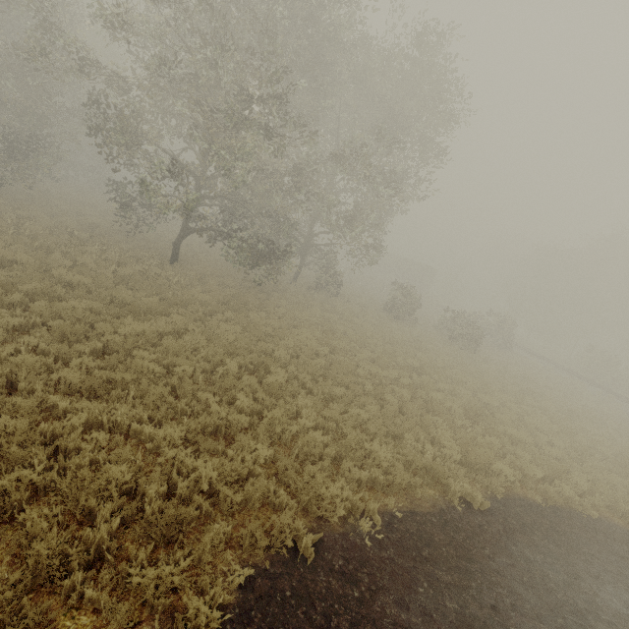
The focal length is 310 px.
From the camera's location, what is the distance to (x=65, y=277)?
10859mm

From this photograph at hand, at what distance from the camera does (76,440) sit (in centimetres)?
532

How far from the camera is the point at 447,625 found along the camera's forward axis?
16.0 feet

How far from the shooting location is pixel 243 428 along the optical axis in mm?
7020

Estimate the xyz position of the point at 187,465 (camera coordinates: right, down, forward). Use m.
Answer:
(-2.20, 2.61, 5.43)

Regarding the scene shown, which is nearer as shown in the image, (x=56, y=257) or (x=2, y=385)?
(x=2, y=385)

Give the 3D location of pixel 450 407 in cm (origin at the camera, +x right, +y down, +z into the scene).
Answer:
(529, 361, 1221)

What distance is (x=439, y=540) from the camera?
6.36 m

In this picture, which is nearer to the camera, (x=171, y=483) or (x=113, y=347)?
(x=171, y=483)

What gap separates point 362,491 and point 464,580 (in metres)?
2.23

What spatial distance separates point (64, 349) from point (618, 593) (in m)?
13.3

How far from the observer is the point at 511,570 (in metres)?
6.28

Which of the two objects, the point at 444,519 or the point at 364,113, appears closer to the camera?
the point at 444,519

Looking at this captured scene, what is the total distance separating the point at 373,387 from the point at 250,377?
459 cm

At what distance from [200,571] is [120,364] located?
5075 mm

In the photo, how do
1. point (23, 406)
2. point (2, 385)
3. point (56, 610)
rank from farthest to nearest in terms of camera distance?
point (2, 385) > point (23, 406) > point (56, 610)

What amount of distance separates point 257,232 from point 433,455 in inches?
594

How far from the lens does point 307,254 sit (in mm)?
24656

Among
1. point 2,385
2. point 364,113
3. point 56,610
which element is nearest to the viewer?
point 56,610

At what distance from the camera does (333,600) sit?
461 centimetres

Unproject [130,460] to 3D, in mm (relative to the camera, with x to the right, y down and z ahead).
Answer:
(-3111, 2464, 5309)

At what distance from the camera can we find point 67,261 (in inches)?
484
